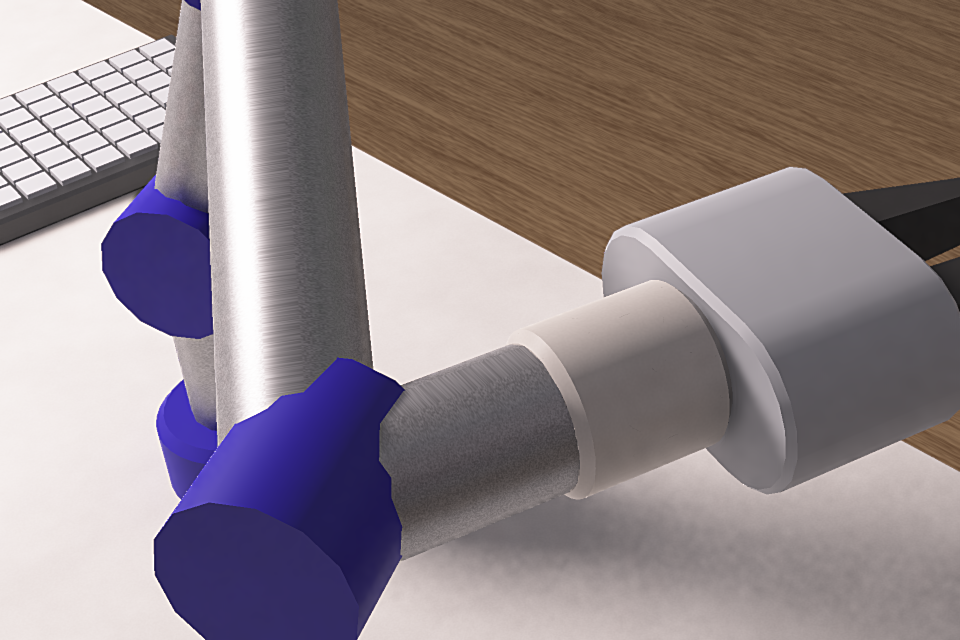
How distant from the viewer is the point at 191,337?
706 mm

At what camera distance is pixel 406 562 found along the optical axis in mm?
720

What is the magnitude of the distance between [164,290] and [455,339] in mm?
177

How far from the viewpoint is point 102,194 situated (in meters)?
0.967

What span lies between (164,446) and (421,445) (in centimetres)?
29.1

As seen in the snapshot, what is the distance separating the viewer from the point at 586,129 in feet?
9.242

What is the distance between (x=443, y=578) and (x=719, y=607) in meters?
0.104

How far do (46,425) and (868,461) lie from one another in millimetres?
349

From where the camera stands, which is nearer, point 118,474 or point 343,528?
point 343,528

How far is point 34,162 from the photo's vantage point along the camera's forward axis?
98.1 cm

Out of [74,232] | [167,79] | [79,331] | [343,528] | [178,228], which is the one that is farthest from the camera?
[167,79]

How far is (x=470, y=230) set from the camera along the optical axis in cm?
91.0

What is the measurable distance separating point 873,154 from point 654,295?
7.283 ft

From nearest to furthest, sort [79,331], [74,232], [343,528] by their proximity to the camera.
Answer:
1. [343,528]
2. [79,331]
3. [74,232]

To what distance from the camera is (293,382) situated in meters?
0.486

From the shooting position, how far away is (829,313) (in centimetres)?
50.3

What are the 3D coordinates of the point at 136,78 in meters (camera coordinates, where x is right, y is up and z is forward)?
(-0.190, 0.133, 1.048)

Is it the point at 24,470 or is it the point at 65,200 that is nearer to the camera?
the point at 24,470

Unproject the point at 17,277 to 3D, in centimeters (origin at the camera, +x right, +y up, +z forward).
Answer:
(-22.5, 2.1, 92.3)

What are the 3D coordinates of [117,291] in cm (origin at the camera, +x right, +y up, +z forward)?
(-13.5, 1.1, 70.5)

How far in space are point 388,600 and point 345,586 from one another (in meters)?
0.255

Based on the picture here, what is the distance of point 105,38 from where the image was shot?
1135 mm

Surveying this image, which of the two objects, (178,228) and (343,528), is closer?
(343,528)
